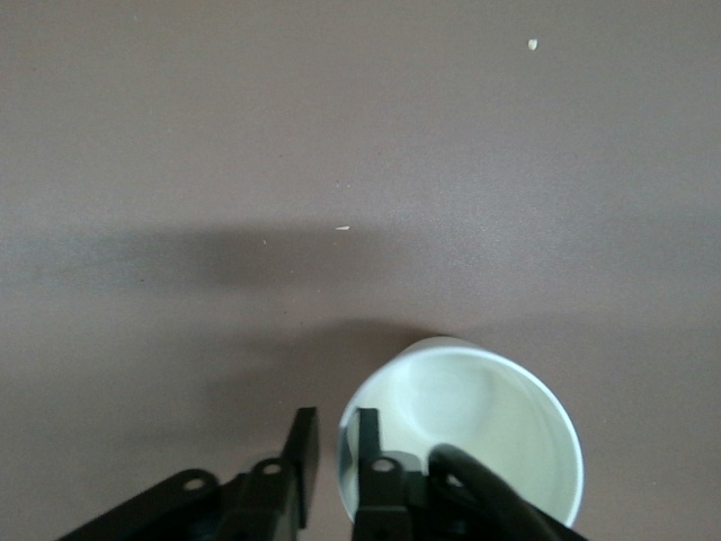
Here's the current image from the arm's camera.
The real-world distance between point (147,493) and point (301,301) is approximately 11.8 cm.
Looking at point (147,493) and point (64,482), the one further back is point (64,482).
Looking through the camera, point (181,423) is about 21.9 cm away.
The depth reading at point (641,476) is 21.8 cm.
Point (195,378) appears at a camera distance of 21.8 cm.
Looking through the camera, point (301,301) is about 21.5 cm away.
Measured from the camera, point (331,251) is 21.3 cm away.
